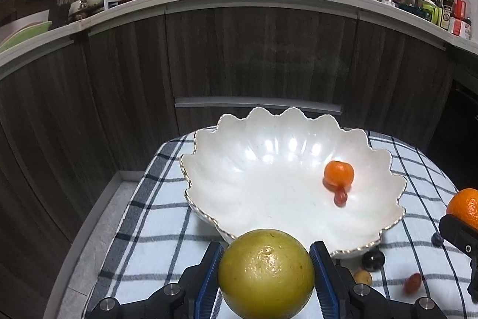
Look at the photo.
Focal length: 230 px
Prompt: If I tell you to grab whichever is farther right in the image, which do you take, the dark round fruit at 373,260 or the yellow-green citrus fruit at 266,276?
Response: the dark round fruit

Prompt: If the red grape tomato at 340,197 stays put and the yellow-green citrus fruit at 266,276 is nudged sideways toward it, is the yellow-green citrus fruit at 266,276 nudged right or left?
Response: right

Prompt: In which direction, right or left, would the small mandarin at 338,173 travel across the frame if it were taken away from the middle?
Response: right

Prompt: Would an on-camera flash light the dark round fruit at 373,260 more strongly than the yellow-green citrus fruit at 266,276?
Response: no

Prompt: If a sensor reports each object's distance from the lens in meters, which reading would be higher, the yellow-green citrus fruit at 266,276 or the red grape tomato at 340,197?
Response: the red grape tomato

